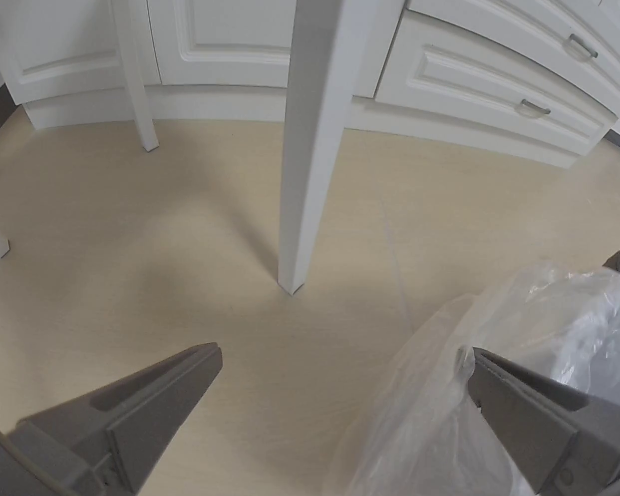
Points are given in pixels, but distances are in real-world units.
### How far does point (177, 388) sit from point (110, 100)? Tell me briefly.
60.1 cm

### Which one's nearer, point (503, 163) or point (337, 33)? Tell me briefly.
Point (337, 33) is closer.

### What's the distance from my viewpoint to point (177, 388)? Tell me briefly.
Close to 7.2 cm.

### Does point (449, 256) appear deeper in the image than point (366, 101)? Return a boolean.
False

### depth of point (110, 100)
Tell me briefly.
Somewhere near 40.6 cm.

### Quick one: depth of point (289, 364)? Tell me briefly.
It's roughly 28.6 cm from the lens.

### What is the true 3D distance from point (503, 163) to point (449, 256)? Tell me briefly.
~40.6 cm

